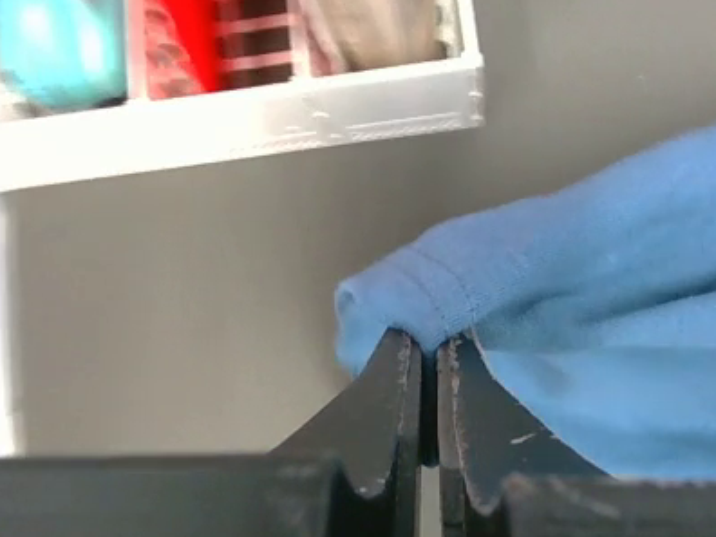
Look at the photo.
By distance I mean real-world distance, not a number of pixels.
Distance (pixel x=458, y=436, pixel x=527, y=49): 361 mm
pixel x=458, y=436 observed depth: 84 mm
pixel x=113, y=434 range from camera: 421 mm
pixel x=145, y=451 depth estimate: 417 mm
distance from pixel x=700, y=89 to pixel x=145, y=451: 377 mm
pixel x=386, y=71 distance to camera: 328 mm
